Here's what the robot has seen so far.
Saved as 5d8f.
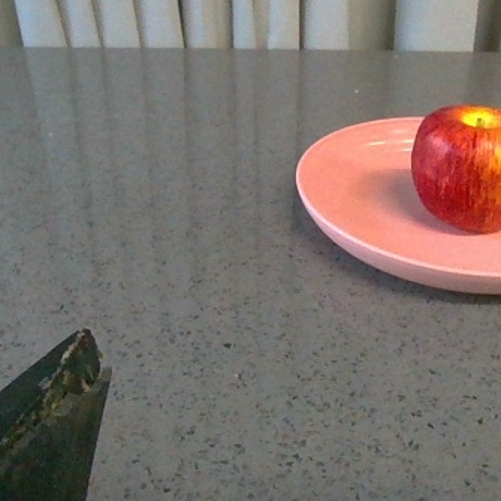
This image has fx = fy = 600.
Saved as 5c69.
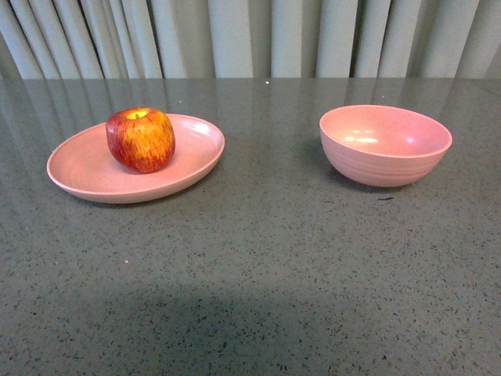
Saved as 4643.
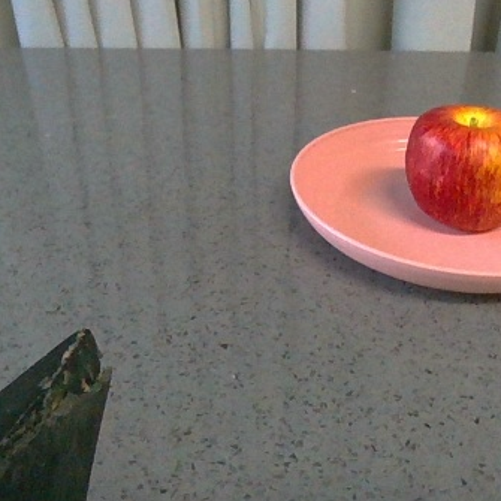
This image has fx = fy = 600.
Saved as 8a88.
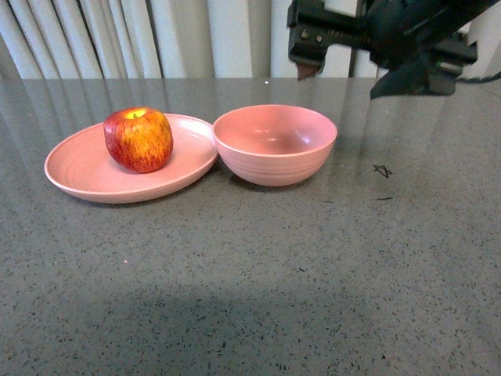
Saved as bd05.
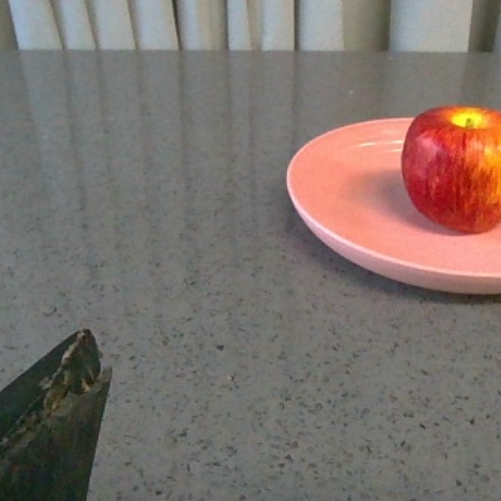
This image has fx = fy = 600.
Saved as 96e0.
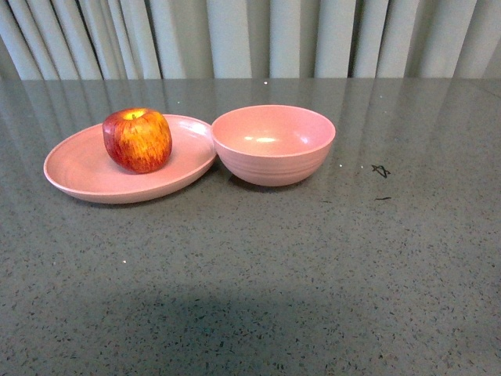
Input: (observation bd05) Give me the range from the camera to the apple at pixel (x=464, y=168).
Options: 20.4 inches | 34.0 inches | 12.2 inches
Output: 12.2 inches
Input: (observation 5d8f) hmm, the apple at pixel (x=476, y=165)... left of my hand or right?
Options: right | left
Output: right
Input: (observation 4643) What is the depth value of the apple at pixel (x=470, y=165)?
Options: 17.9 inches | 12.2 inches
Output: 12.2 inches
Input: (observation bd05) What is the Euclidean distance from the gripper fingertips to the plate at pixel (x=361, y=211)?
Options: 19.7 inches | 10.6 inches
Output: 10.6 inches
